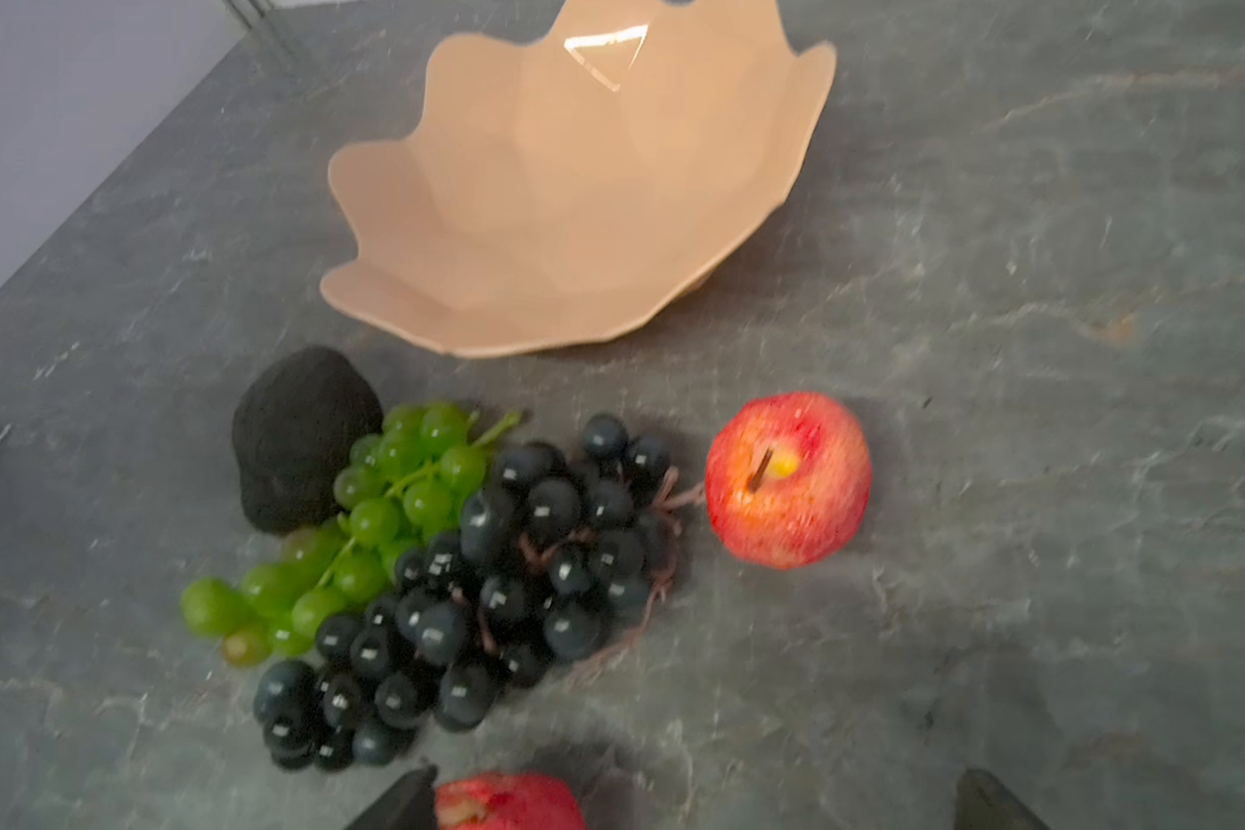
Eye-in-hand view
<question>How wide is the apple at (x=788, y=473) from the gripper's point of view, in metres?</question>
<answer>Approx. 0.053 m.</answer>
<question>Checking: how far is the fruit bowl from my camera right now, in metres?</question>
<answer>Approx. 0.356 m.</answer>
